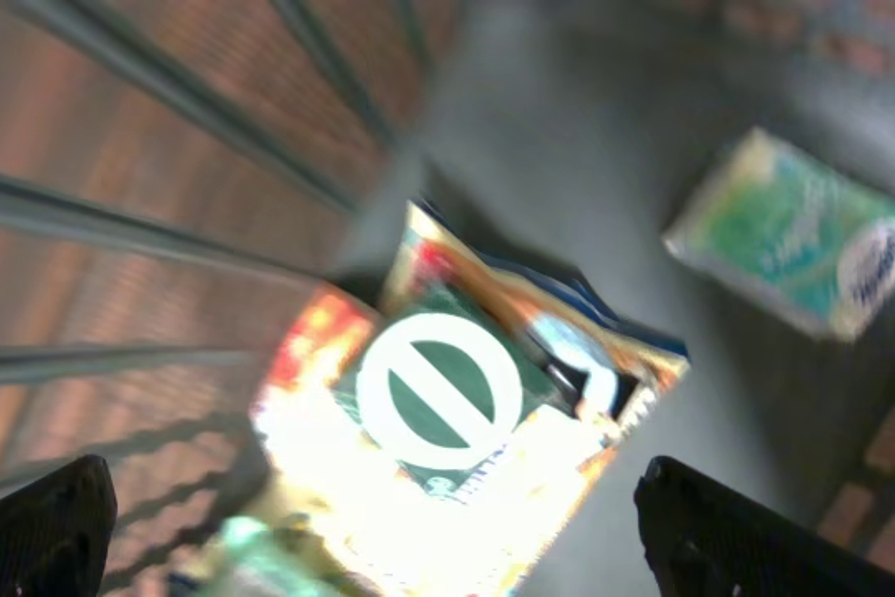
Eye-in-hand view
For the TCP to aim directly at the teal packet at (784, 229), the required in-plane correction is 15.9 cm right and 0.7 cm up.
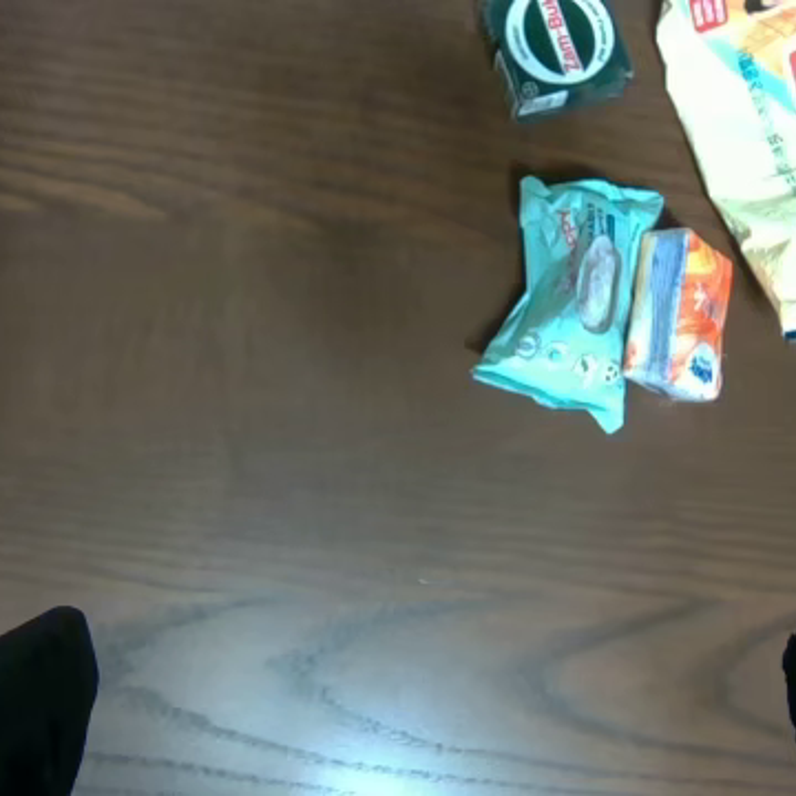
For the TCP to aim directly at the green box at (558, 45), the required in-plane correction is 6.2 cm right and 7.4 cm up.
